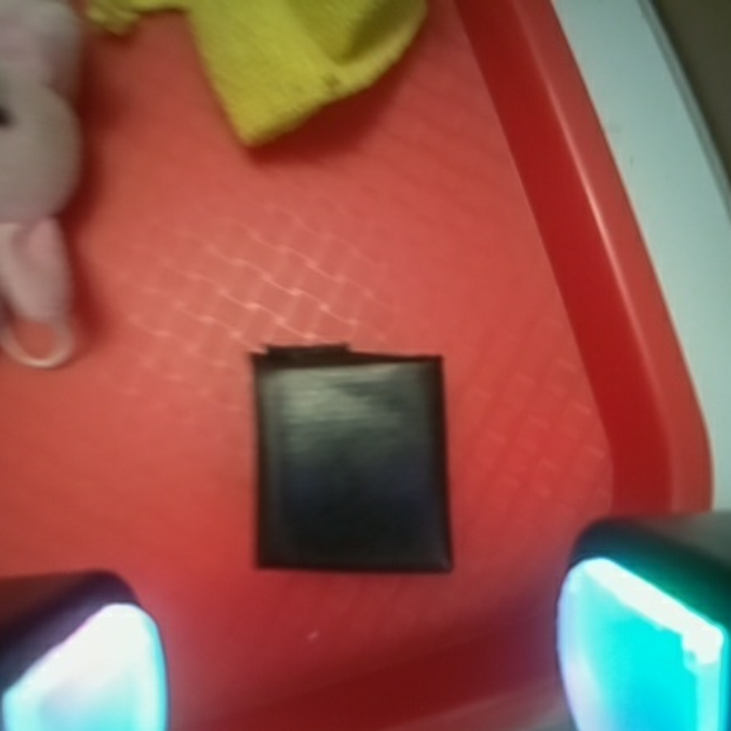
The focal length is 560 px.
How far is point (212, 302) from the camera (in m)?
0.138
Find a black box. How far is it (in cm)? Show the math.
Position in the image: (352, 458)
Edge pixels: (349, 348), (355, 571)
Size in the image = sqrt((355 - 349)^2 + (571 - 348)^2) = 223 px
Real size: about 4.7 cm
Distance = focal length * real size / size in the image = 560 * 4.7 / 223 = 11.8 cm
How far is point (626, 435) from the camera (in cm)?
14.0
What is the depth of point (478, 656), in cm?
13.6
